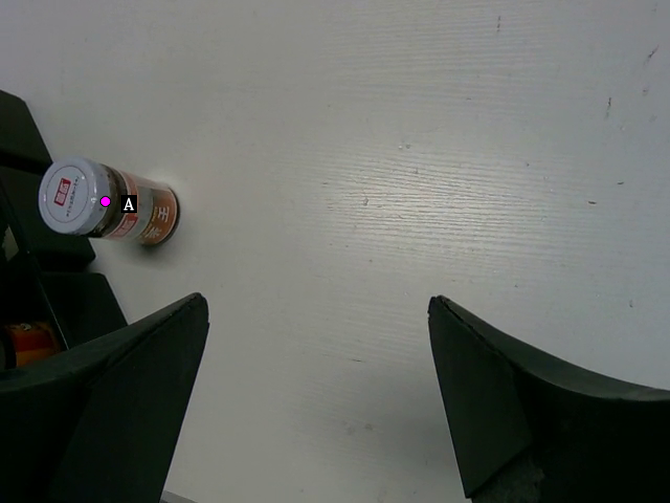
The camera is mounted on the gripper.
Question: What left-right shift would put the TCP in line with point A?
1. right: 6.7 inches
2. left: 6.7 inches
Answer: 2

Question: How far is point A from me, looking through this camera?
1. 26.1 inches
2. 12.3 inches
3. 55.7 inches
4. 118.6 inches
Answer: 2

